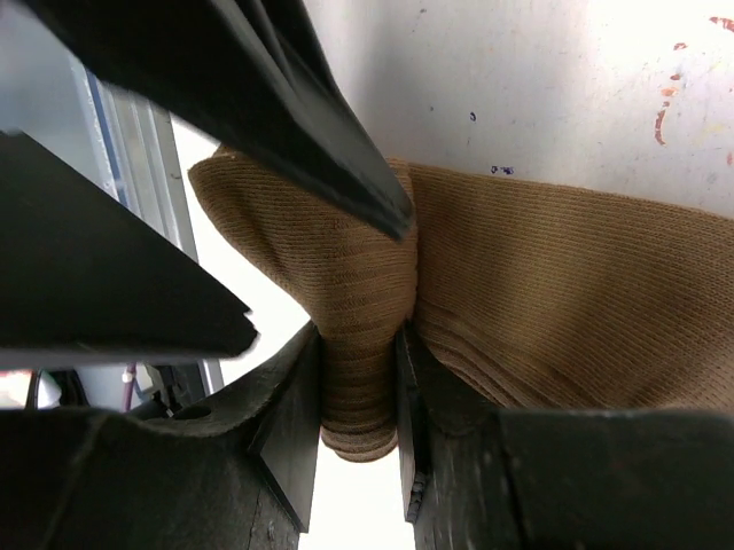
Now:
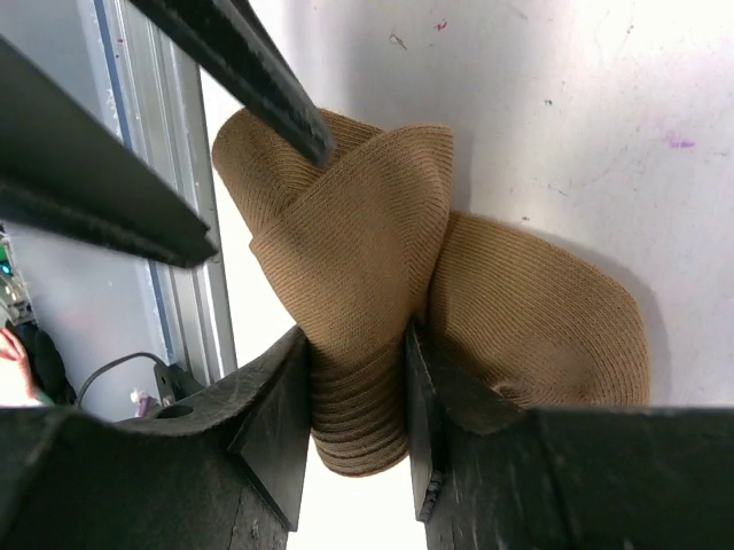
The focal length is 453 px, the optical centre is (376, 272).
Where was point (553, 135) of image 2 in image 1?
out of view
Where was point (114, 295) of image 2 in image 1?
hidden
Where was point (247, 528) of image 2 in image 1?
on the gripper
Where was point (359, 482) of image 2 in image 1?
hidden
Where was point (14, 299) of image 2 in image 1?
hidden
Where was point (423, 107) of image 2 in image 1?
out of view
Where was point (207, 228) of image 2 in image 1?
moved
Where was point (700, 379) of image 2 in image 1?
[599, 132]
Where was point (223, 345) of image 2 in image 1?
hidden
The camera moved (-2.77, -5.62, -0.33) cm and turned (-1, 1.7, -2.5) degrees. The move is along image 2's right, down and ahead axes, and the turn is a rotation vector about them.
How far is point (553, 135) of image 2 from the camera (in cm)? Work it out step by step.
Match in image 1: out of view, so can't triangulate
Estimated depth ≈ 10.9 cm
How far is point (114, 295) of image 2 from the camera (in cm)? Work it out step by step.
Match in image 1: hidden, so can't triangulate
Estimated depth ≈ 36.4 cm
